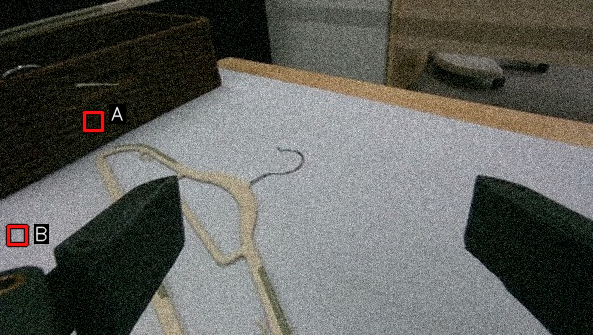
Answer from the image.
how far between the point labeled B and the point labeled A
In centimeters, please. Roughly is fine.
17

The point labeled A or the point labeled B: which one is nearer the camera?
point labeled B

